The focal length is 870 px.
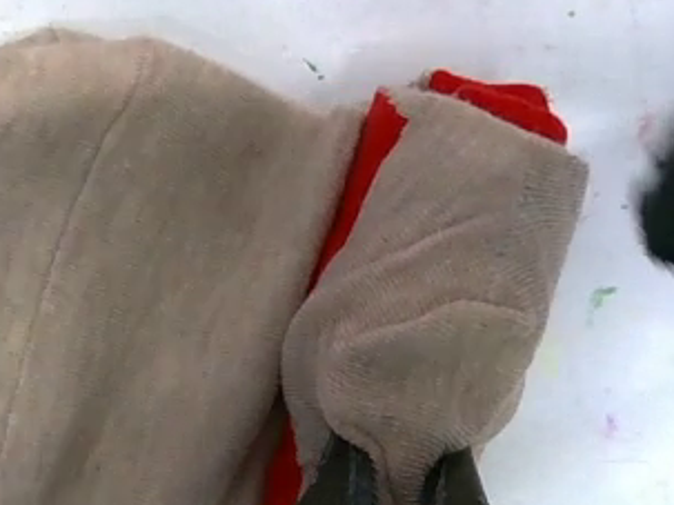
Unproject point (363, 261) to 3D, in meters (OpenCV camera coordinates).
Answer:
(0.004, 0.002, 0.138)

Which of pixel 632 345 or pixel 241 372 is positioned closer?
pixel 241 372

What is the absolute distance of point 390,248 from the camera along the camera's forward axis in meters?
0.137

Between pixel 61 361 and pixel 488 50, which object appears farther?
pixel 488 50

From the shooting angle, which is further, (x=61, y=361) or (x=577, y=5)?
(x=577, y=5)

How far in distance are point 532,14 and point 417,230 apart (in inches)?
2.61

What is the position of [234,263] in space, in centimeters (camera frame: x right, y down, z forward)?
(-1.7, 0.2, 14.9)

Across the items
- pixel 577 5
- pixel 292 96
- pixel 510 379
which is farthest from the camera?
pixel 577 5

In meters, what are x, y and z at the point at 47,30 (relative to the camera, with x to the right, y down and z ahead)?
(-0.044, -0.033, 0.143)

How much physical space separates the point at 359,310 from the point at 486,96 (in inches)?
1.72

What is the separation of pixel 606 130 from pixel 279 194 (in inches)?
3.09

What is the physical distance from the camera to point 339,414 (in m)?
0.129

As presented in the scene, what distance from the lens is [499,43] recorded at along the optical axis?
0.574 ft

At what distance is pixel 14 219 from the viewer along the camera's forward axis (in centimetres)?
13.3

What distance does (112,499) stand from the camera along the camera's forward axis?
0.143m

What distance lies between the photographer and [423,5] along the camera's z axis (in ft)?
0.552

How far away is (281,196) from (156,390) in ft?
0.125

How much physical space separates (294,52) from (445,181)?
0.040 metres

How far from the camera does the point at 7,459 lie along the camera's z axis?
132mm

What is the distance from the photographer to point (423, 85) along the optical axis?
0.554 ft

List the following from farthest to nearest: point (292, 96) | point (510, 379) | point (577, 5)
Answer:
point (577, 5)
point (292, 96)
point (510, 379)

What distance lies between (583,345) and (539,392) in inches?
0.59

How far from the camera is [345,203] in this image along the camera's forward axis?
0.502ft
